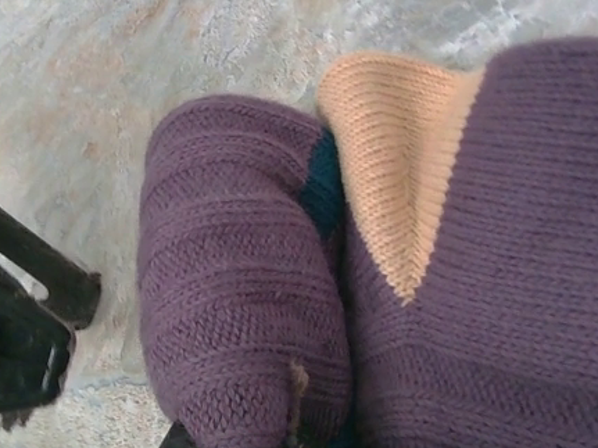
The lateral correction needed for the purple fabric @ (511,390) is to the right.
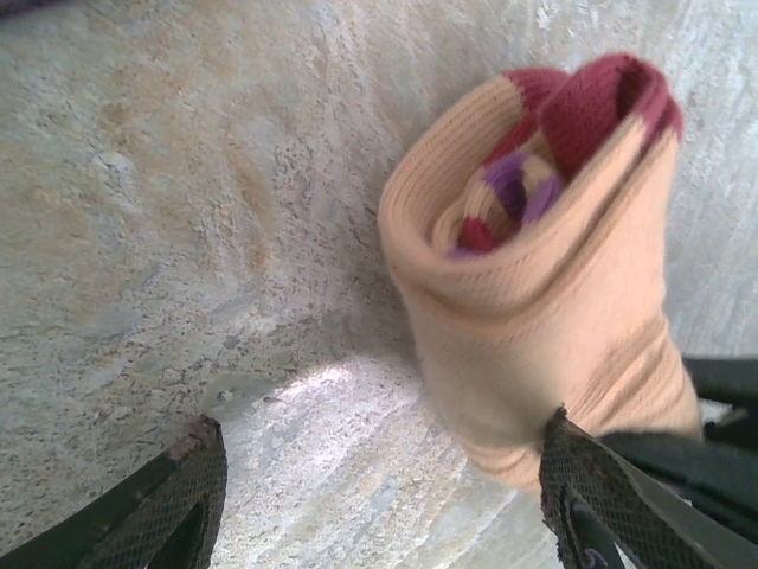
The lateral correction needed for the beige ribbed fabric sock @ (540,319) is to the right.
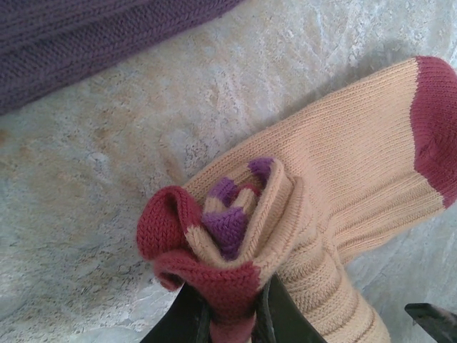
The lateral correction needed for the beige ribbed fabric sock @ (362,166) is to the right.
